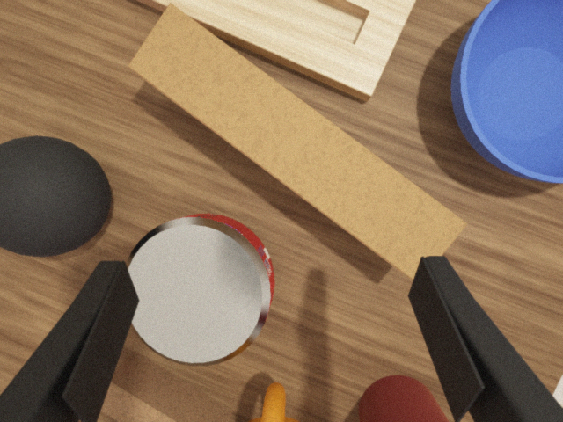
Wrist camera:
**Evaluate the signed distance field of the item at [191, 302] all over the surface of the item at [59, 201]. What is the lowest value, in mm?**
around 23 millimetres

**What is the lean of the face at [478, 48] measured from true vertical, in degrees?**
around 45°

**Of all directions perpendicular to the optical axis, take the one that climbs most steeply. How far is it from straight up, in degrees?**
around 84°

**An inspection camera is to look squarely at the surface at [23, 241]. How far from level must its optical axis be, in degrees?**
around 48°

